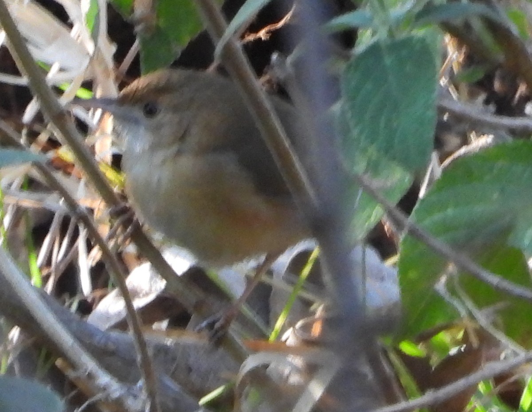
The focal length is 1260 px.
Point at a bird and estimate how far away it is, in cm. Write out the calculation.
Location: (205, 166)
Edges: (133, 81), (277, 254)
Apparent span = √((277 - 133)² + (254 - 81)²) = 225 px
Real span ≈ 7.2 cm
Depth = focal length · real span / apparent span = 1260 · 7.2 / 225 = 40.3 cm
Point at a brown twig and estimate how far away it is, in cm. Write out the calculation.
Location: (268, 29)
Edges: (242, 43), (295, 7)
Apparent span = √((295 - 242)² + (43 - 7)²) = 64 px
Real span ≈ 2.1 cm
Depth = focal length · real span / apparent span = 1260 · 2.1 / 64 = 41.3 cm
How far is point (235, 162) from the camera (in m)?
0.404
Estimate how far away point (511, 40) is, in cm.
33.4
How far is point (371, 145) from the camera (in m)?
0.256
